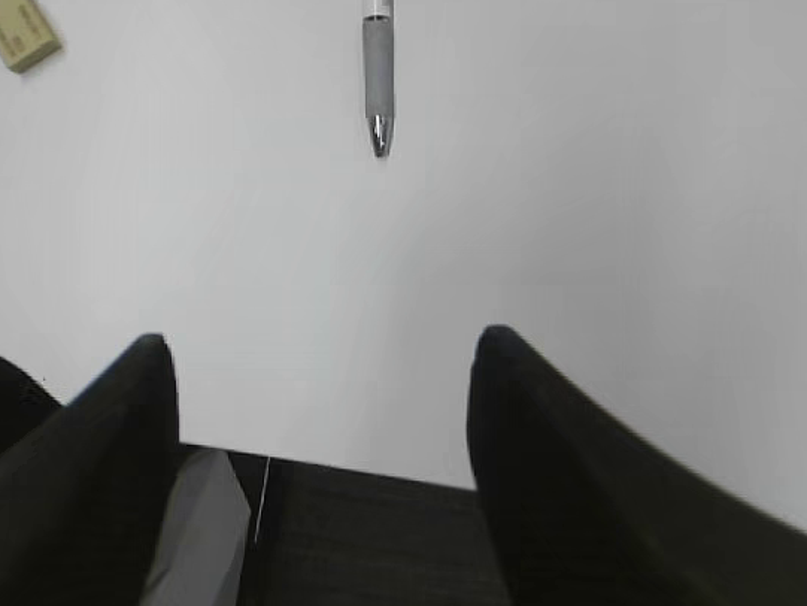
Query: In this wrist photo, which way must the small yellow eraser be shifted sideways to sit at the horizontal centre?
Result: right
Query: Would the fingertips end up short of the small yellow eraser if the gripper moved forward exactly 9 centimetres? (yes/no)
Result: yes
